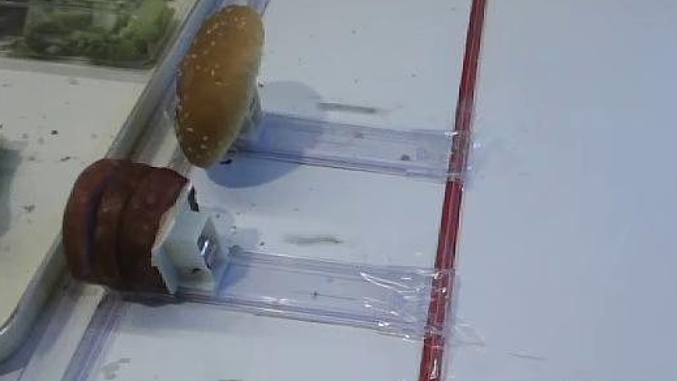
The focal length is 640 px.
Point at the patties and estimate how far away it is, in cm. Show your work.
Location: (116, 222)
Edges: (109, 287), (132, 161)
Span in the image = √((132 - 109)² + (287 - 161)²) = 128 px
Actual span ≈ 6.1 cm
Distance = focal length · actual span / span in the image = 640 · 6.1 / 128 = 30.5 cm
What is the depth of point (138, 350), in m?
0.315
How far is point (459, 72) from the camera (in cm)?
44.8
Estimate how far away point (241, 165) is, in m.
0.390
